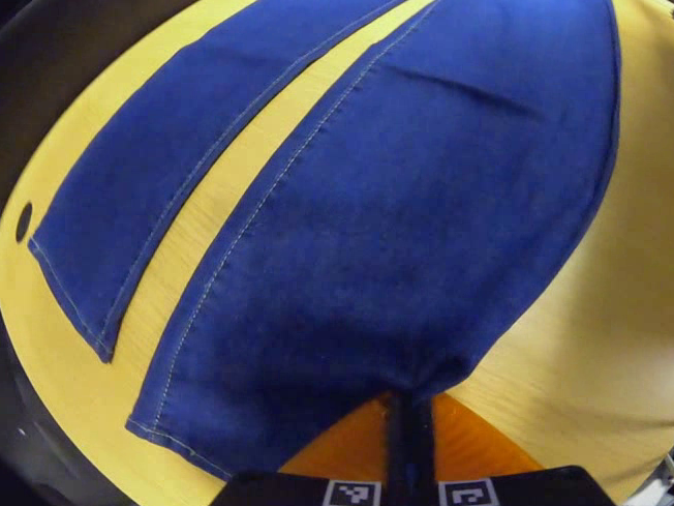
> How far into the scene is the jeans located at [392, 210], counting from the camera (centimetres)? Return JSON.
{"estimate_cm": 17.1}
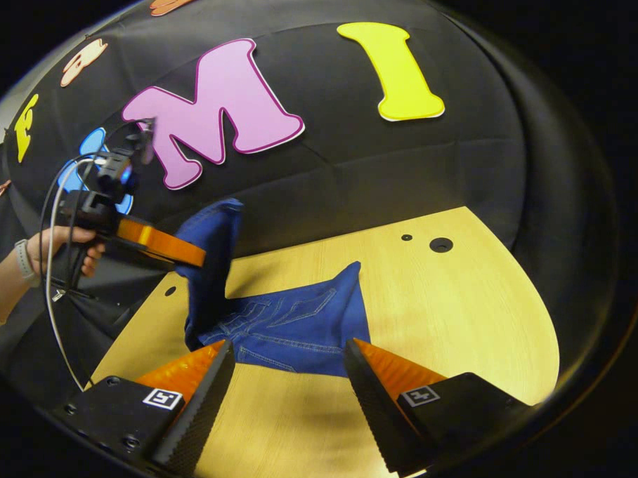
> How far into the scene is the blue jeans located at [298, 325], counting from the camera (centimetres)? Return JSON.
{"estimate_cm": 35.2}
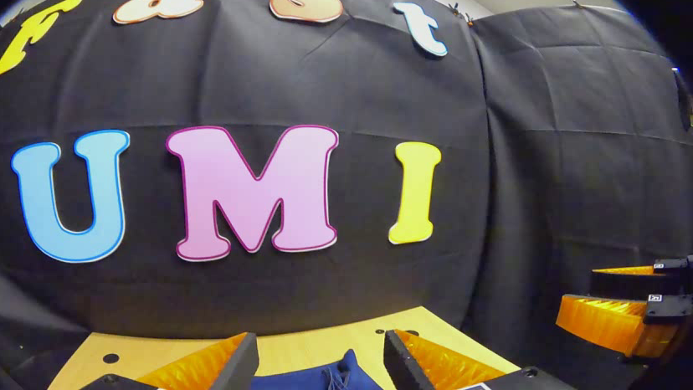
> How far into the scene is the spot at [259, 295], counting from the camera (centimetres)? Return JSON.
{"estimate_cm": 54.1}
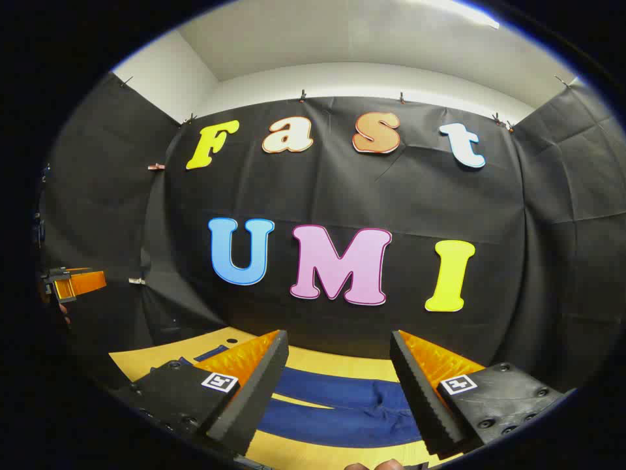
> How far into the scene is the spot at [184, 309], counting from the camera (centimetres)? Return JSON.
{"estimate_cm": 80.1}
